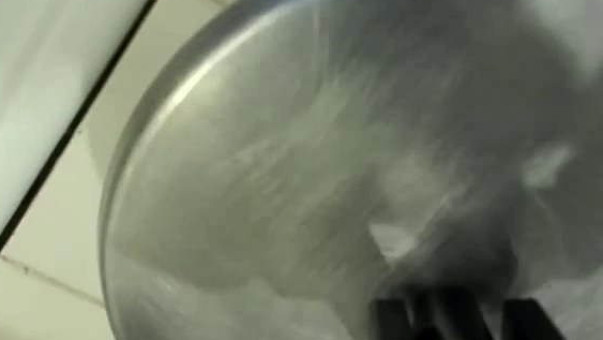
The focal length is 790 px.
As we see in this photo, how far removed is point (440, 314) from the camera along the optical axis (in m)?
0.159

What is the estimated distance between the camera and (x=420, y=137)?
15.3cm

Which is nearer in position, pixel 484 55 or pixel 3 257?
pixel 484 55

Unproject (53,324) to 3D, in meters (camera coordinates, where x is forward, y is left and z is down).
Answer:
(0.275, 0.088, 0.055)

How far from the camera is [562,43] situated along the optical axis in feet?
0.474

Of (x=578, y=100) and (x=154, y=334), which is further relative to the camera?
(x=154, y=334)

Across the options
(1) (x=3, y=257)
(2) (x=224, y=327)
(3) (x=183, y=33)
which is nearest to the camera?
(2) (x=224, y=327)

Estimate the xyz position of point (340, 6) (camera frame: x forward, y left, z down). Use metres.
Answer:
(0.142, -0.007, -0.028)

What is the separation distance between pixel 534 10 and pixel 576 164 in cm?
3.3

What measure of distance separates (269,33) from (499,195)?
5.7 cm

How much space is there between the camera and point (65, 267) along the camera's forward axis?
262 millimetres

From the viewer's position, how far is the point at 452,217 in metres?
0.162

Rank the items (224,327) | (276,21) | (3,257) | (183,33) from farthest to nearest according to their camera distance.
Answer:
(3,257) → (183,33) → (224,327) → (276,21)

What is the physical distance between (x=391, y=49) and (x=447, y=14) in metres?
0.011

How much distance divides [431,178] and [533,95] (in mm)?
25

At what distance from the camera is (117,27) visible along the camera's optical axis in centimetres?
22.0

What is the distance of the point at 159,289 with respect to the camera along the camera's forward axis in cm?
16.9

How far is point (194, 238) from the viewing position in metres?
0.163

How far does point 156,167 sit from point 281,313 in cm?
4.3

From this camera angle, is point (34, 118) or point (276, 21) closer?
point (276, 21)

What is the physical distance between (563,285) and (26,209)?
17.0cm

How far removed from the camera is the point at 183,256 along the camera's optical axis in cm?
16.5

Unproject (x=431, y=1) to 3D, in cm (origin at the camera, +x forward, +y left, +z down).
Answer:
(14.1, -2.3, -2.9)
